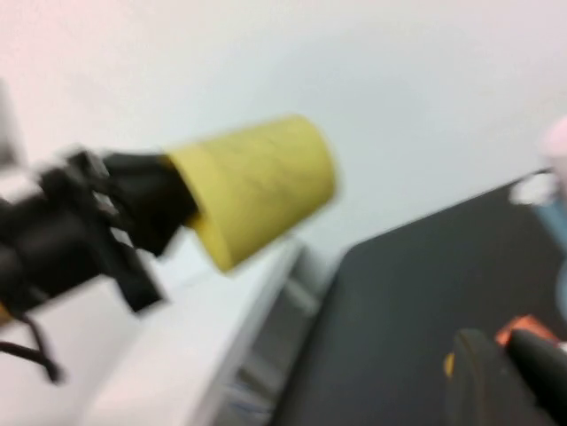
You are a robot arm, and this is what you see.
- Which is farther from the spot the photo was taken from, the surface at 97,353 or the surface at 436,152?
- The surface at 97,353.
- Which is farther from the spot the photo was taken from, the surface at 520,34 or the surface at 168,265?
- The surface at 168,265.
- Which is farther from the spot the photo was taken from, the surface at 502,311 or the surface at 322,391?
- The surface at 322,391.
- What is the depth value of the surface at 403,259 (cm)?
- ~72.9 cm.
- How far is the surface at 97,353 from the surface at 520,34 (cm)?
- ~129.2 cm.
- Could you work out the distance between the surface at 436,152 and the surface at 168,265 (cm)?
- ~88.5 cm.
- Checking: how far is the surface at 502,311 from the surface at 403,259 (cm)?
- ~22.2 cm.
